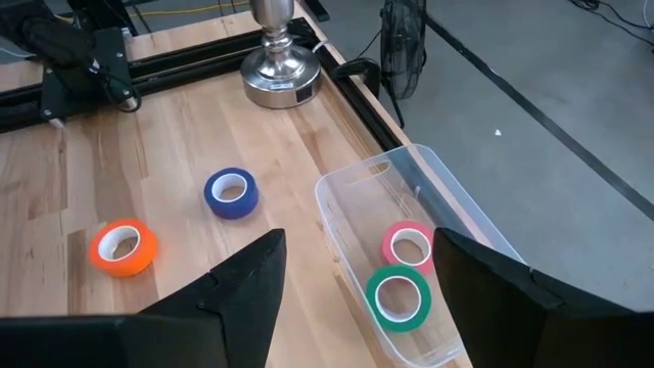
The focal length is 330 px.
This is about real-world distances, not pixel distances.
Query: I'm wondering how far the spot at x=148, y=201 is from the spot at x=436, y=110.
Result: 160.8 centimeters
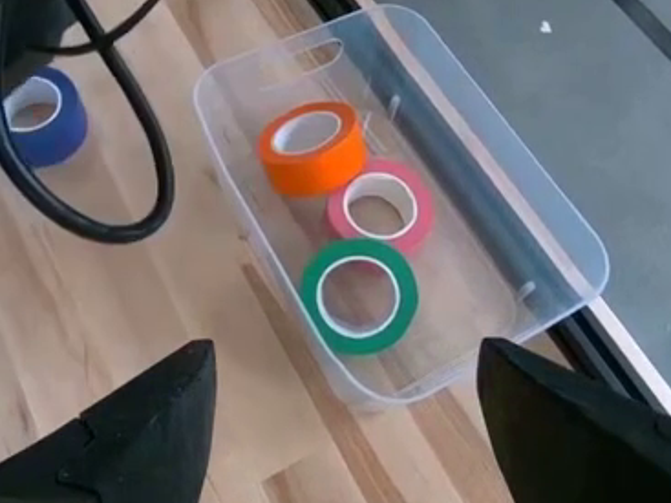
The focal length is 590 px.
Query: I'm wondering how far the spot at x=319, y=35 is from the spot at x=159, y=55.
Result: 13.8 centimeters
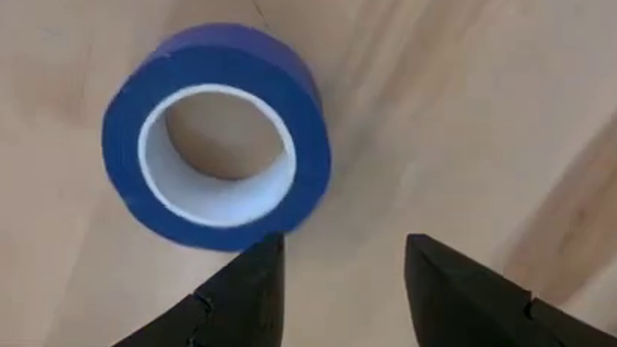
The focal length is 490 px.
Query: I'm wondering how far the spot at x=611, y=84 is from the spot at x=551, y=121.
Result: 2.0 centimeters
